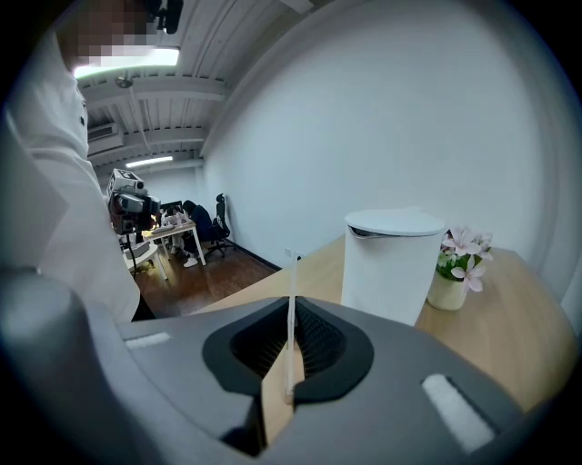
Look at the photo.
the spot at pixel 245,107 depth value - 142.2 centimetres
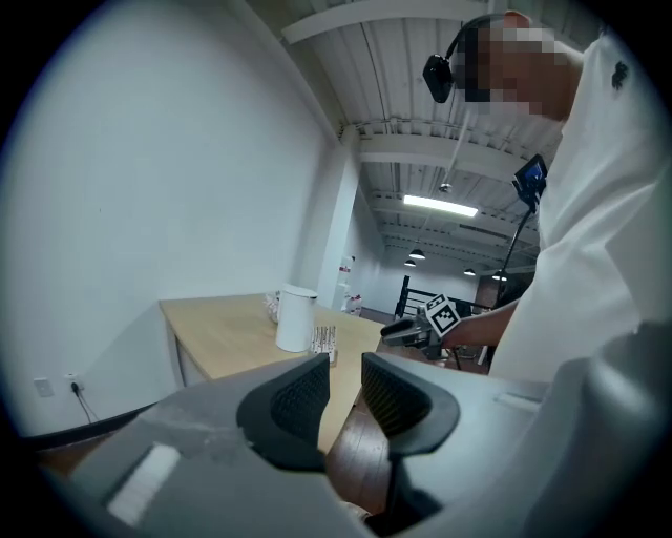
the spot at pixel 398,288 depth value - 444.8 centimetres
